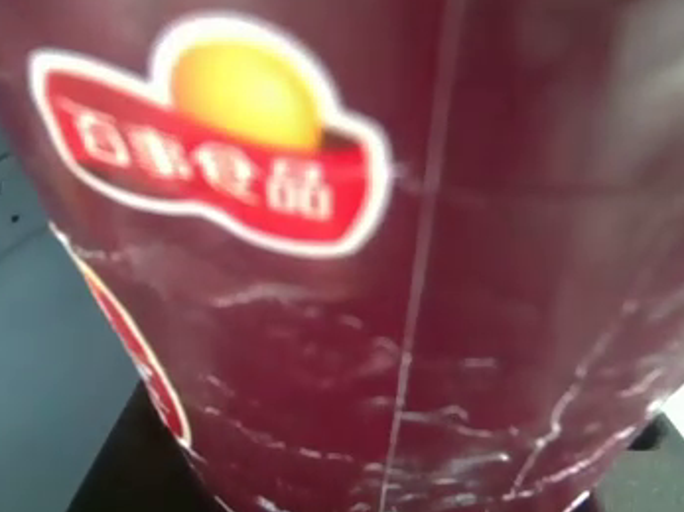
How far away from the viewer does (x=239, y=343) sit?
0.05 meters

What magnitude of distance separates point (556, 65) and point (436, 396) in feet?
0.08

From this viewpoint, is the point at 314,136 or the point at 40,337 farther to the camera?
the point at 40,337

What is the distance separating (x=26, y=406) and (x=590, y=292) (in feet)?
1.04

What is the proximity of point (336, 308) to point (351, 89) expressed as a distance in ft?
0.05

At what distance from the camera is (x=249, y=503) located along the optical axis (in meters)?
0.06

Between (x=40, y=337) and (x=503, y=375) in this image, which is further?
(x=40, y=337)

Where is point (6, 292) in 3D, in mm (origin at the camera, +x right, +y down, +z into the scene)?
(-181, 20, 342)

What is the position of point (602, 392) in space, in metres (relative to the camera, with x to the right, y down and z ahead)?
(0.020, 0.010, 0.049)

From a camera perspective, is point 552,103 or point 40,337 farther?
point 40,337

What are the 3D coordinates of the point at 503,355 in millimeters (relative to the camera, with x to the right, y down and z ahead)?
(11, 7, 43)

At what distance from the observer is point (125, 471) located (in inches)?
2.95

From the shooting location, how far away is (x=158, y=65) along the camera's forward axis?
34 millimetres

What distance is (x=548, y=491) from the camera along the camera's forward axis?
0.197ft

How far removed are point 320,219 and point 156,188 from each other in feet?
0.03

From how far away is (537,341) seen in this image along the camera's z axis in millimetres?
43

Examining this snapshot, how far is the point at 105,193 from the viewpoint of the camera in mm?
40

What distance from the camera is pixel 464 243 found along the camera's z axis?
0.04 metres

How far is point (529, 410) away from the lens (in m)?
0.05

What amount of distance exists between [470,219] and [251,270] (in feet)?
0.04
